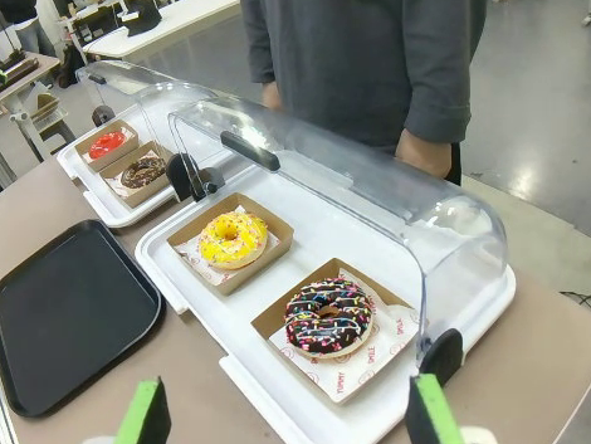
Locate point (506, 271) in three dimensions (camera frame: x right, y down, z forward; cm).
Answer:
(23.3, 5.1, 46.3)

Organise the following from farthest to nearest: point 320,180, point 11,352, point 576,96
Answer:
point 576,96
point 11,352
point 320,180

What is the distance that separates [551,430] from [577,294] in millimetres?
1194

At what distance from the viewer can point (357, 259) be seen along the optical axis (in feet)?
1.81

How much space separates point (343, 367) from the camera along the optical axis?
0.43 m

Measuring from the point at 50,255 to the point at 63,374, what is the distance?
27.7 cm

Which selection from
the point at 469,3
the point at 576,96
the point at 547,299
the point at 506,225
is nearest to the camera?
the point at 547,299

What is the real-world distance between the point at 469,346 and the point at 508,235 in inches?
51.99

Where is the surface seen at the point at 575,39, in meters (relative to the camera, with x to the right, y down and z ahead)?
(2.013, -1.324, 2.644)

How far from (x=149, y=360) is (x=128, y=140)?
0.54m

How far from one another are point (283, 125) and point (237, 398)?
28.8 cm

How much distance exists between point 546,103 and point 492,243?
2.23 m

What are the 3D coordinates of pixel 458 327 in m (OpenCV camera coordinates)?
(0.153, 0.097, 0.398)

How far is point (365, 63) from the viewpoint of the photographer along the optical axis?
599 millimetres

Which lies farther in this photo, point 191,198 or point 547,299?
point 191,198

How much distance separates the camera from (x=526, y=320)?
17.12 inches

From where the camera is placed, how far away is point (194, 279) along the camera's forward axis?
1.905ft

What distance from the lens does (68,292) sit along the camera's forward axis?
639mm

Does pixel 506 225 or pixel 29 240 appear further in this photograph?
pixel 506 225

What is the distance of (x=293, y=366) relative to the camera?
1.469 feet

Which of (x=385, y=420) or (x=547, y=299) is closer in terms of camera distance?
(x=385, y=420)

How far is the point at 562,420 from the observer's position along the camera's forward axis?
1.139 feet

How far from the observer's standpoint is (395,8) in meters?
0.55
